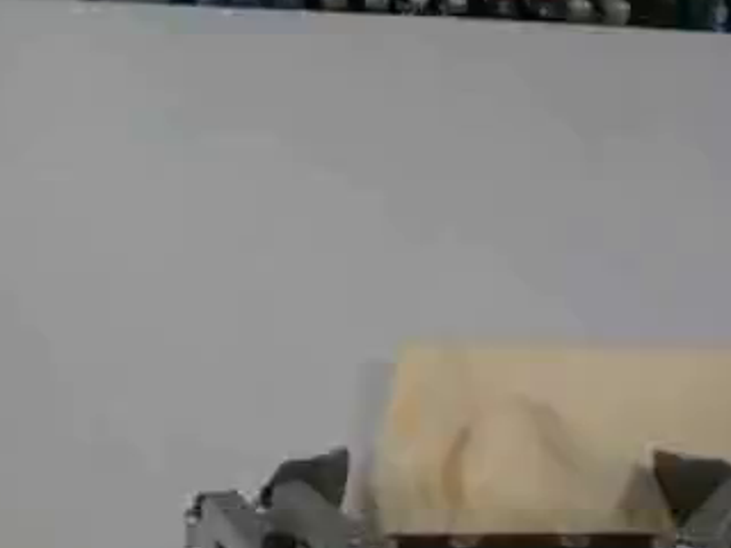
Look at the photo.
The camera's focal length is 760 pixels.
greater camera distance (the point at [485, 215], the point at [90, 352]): point at [485, 215]
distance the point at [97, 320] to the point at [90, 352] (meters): 0.019
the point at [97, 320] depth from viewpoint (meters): 0.303
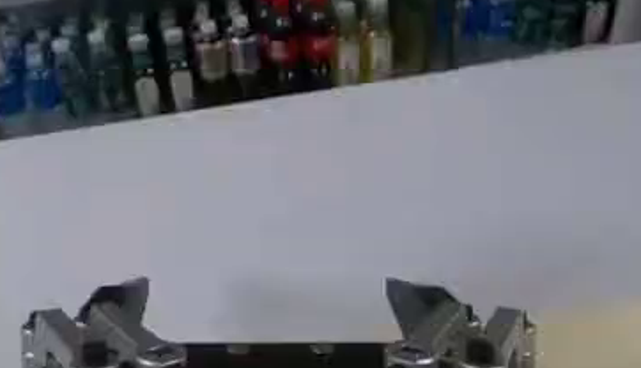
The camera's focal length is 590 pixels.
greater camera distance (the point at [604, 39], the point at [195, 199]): point at [604, 39]
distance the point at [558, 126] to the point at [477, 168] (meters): 0.076
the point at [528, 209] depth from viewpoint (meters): 0.339
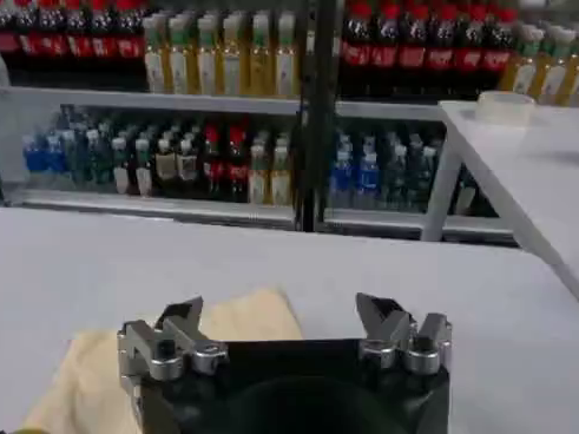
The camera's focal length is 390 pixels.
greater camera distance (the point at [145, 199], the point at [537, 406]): point at [145, 199]
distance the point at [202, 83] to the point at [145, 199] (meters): 0.401
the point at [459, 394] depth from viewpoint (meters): 0.256
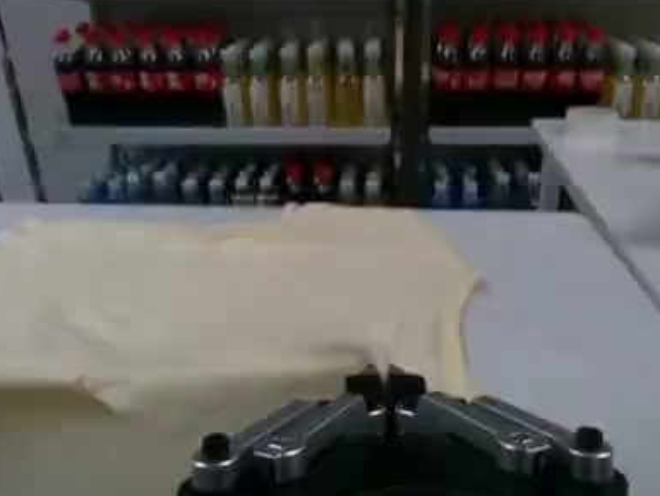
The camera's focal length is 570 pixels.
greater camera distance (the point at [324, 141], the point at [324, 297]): point at [324, 141]
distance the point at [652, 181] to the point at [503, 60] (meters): 0.655
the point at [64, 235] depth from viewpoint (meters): 0.710
